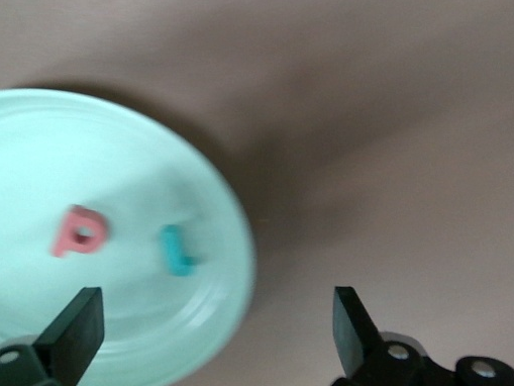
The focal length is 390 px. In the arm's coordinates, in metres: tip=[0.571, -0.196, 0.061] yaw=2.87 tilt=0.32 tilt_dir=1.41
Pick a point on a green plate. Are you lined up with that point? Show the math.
Green plate: pixel (9, 158)
Going straight down, the gripper lands at: (221, 226)
Error right in the image ≈ -0.109 m
Error up in the image ≈ 0.039 m
Image right, in the arm's axes = (cos(yaw), sin(yaw)) = (cos(2.87), sin(2.87)) = (-0.963, 0.268)
Image up, in the arm's axes = (-sin(yaw), cos(yaw)) = (-0.268, -0.963)
Move = error right × image right + error up × image up = -0.109 × (-0.963, 0.268) + 0.039 × (-0.268, -0.963) = (0.095, -0.067) m
Target = tip + move = (0.571, -0.196) + (0.095, -0.067) = (0.666, -0.263) m
Length of the move = √(0.095² + (-0.067)²) = 0.116 m
Lined up (within 0.02 m)? 0.116 ≥ 0.02, so no
